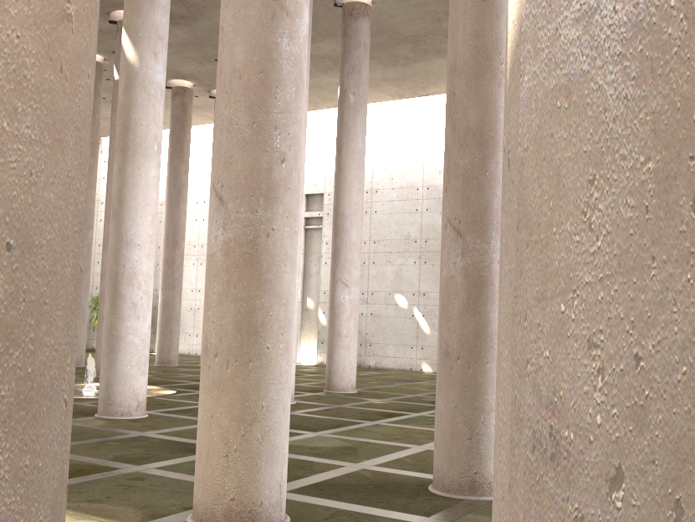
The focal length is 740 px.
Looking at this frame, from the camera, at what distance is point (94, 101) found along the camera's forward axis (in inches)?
1000

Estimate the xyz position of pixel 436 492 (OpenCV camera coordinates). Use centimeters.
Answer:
(94, 243, 773)

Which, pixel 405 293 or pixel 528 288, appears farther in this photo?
pixel 405 293

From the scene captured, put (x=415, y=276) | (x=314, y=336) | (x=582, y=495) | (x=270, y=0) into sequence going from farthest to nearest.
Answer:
(x=314, y=336) > (x=415, y=276) > (x=270, y=0) > (x=582, y=495)

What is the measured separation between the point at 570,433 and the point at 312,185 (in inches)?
1224

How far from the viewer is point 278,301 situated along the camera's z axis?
635 cm

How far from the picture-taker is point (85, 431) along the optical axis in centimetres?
1111

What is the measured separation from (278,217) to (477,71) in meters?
3.02

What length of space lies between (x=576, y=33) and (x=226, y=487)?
207 inches

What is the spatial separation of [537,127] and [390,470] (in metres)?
7.71

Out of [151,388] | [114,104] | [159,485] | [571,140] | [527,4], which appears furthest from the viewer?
[114,104]

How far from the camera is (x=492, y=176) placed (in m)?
7.84

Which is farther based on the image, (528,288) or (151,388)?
(151,388)

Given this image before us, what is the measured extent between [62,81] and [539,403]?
1.50 metres

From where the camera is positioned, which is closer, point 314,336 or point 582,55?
point 582,55

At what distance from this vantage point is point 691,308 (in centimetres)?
149

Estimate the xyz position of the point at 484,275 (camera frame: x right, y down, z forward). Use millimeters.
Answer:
(1440, 154, 7741)

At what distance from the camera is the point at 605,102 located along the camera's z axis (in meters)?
1.60

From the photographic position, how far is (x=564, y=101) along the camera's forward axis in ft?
5.49

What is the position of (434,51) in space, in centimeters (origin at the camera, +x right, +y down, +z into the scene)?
(276, -664, 2360)

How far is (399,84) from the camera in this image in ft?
88.3

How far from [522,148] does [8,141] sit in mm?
1276

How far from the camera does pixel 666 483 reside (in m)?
1.47
